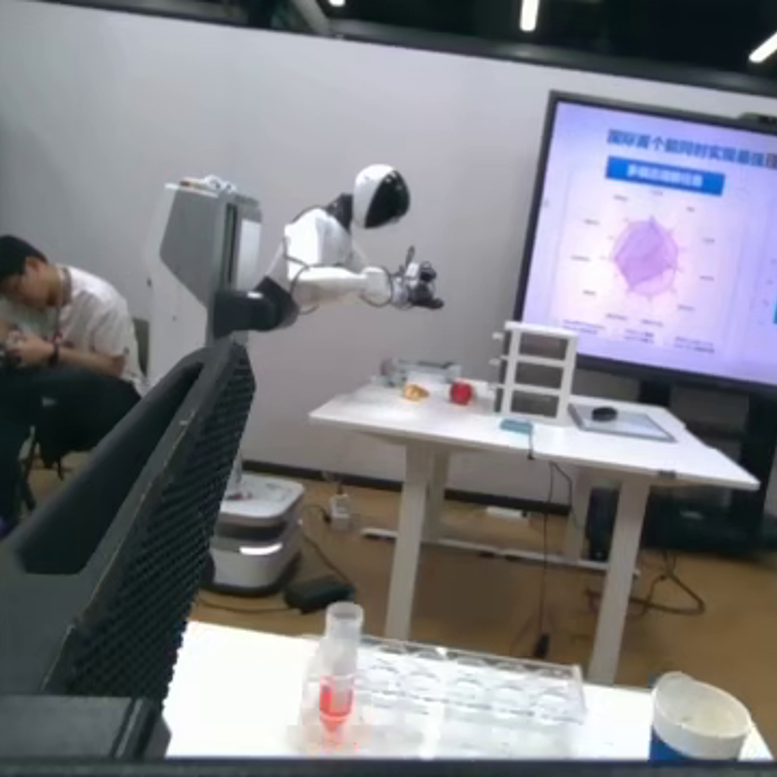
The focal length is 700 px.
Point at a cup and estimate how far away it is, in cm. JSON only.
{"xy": [702, 724], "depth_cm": 55.6}
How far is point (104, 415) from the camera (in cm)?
264.6
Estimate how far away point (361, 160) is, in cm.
335.6
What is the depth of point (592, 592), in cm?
274.1
